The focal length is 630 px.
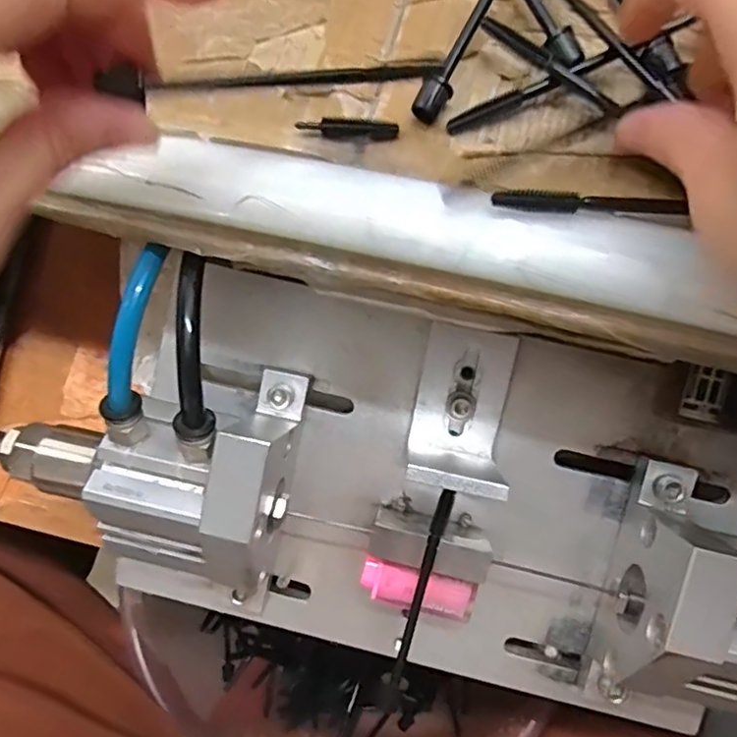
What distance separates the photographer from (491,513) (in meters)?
0.281

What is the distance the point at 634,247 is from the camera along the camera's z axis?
185 mm

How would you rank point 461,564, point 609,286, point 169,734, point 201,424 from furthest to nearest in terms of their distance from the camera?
point 169,734
point 461,564
point 201,424
point 609,286

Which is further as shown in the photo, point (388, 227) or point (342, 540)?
point (342, 540)

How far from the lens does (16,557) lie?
427mm

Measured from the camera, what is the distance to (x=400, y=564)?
0.842ft

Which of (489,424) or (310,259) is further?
(489,424)

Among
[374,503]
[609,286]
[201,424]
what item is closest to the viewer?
[609,286]

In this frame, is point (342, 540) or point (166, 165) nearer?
point (166, 165)

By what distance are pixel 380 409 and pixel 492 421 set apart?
50 mm

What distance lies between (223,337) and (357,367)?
0.208ft

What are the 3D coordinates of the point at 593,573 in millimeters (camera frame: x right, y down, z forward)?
(100, 91, 277)

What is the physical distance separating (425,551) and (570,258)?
130mm

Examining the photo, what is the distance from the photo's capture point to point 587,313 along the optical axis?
0.194 metres

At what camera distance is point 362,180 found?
0.194 m

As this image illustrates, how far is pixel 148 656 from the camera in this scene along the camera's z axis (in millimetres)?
463

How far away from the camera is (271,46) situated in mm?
226

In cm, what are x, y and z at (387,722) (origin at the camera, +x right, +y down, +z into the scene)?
(1.6, 29.2, 50.8)

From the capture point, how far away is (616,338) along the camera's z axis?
19.6 centimetres

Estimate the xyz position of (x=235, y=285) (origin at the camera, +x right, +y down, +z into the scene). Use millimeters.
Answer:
(-63, -39, 297)

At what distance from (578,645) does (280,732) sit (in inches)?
12.92

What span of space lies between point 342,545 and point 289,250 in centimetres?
14.5

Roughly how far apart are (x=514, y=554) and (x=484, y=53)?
20.2 cm
